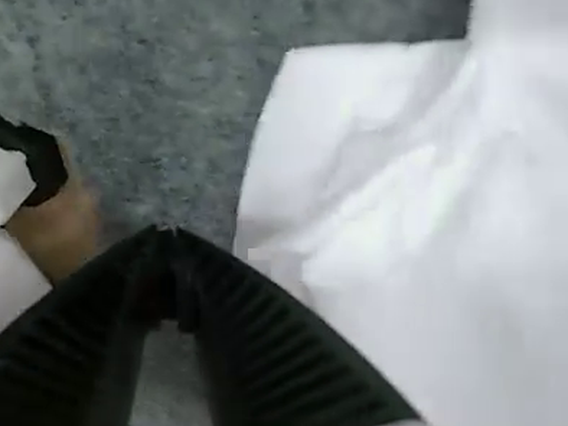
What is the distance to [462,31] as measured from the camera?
4.21 inches

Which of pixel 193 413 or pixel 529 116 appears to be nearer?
pixel 529 116

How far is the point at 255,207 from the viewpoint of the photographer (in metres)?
0.134

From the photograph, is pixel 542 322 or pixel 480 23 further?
pixel 542 322

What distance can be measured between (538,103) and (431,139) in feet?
0.058

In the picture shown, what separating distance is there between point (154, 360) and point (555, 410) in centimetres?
9.5

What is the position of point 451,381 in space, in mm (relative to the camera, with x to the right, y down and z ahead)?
(35, 36, 148)

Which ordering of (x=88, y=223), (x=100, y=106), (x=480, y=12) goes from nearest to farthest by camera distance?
(x=480, y=12) → (x=100, y=106) → (x=88, y=223)

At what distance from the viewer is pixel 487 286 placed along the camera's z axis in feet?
0.450

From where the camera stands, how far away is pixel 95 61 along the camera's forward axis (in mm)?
123

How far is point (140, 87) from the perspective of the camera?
0.410 ft

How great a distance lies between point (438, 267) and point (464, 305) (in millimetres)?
11

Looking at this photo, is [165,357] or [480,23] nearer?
[480,23]

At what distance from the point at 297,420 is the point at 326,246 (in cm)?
4.9

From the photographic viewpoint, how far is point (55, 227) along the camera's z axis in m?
0.155

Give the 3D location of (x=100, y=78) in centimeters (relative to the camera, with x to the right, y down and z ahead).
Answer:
(-3.6, -2.6, 12.6)

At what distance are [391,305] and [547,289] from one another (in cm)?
2.9

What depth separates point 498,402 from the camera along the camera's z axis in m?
0.153

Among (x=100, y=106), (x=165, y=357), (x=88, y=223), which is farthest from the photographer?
(x=165, y=357)

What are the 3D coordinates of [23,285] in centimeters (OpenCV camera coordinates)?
(-5.8, 1.6, 14.3)

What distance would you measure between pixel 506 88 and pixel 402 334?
5.6 cm

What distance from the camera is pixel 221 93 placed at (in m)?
0.123

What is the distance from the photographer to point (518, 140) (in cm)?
11.7
